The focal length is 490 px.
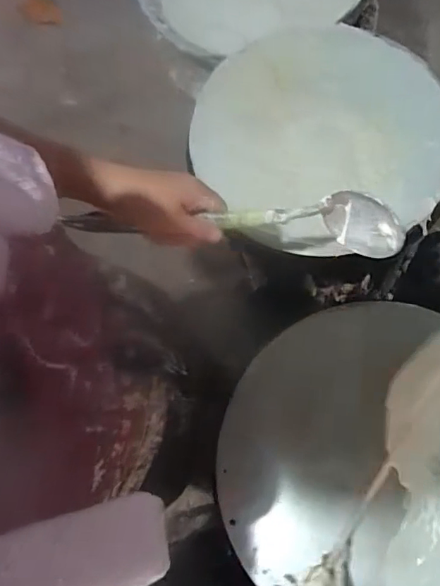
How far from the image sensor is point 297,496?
55.5cm

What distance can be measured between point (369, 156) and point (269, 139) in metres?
0.151

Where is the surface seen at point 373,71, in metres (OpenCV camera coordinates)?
(0.241, -0.334, 0.726)

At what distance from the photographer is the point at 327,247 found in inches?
26.02

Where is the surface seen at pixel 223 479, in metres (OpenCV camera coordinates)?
(0.012, 0.226, 0.582)

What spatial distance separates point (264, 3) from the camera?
1083mm

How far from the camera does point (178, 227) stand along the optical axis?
488mm

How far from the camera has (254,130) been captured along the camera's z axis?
29.31 inches

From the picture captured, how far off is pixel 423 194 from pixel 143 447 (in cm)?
49.9

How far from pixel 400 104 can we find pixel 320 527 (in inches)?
23.49

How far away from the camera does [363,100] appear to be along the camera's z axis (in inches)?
28.23

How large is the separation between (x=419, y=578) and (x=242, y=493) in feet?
0.718

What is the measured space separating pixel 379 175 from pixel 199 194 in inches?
13.06

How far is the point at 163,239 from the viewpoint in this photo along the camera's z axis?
156.2cm

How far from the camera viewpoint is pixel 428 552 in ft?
1.638

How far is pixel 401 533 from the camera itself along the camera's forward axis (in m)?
0.512

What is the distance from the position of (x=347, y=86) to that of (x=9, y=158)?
58.2 cm

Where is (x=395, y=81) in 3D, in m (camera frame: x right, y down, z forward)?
(0.274, -0.318, 0.717)
